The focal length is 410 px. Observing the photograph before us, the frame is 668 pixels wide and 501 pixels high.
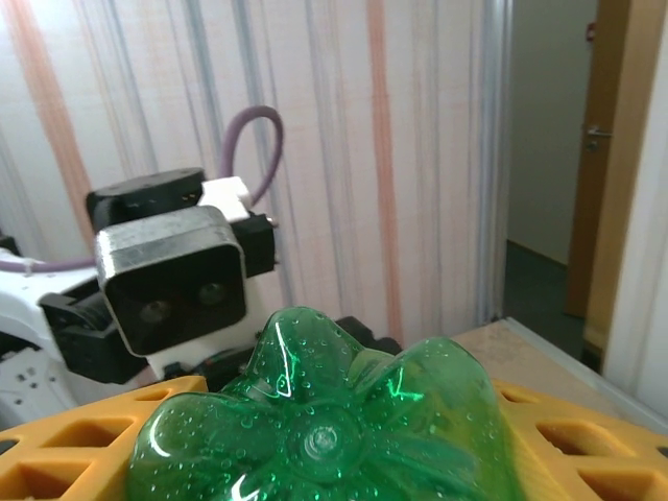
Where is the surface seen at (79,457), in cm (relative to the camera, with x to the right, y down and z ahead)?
(-3.7, 3.1, 6.0)

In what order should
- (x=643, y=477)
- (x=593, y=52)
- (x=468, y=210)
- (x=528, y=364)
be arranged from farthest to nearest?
1. (x=593, y=52)
2. (x=468, y=210)
3. (x=528, y=364)
4. (x=643, y=477)

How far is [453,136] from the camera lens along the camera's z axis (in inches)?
32.33

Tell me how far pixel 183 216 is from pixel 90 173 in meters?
0.608

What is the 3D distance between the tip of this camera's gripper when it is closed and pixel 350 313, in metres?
0.793

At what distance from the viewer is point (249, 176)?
2.357ft

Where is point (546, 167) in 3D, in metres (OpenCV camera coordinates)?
(1.381, -0.517, 2.625)

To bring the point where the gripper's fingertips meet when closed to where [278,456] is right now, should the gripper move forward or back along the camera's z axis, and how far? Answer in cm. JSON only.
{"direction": "back", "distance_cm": 3.1}

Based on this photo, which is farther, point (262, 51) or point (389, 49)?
point (389, 49)

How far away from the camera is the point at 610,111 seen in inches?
67.25

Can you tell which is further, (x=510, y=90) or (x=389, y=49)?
(x=510, y=90)

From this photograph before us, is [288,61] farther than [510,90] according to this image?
No

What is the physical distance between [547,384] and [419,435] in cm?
80.8

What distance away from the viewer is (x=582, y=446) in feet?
0.228

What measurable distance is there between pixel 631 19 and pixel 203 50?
2.144ft

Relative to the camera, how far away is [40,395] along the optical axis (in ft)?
1.389

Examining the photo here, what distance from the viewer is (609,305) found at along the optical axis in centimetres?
76.8

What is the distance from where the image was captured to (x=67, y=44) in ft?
1.887

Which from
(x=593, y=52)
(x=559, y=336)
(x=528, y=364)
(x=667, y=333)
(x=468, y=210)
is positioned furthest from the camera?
(x=559, y=336)

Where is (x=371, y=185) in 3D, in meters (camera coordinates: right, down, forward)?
(0.077, -0.122, 0.799)

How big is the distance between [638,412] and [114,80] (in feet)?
3.196

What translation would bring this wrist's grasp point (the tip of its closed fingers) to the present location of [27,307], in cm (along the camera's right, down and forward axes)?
(-22.1, 0.9, 20.2)

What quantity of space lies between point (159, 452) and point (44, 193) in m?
0.709

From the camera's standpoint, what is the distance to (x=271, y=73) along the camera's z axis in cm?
67.5

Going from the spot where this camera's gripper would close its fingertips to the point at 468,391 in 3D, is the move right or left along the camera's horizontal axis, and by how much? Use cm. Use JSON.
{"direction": "right", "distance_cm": 2.3}

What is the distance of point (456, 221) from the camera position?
89.0 centimetres

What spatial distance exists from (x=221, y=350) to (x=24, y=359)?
36.0cm
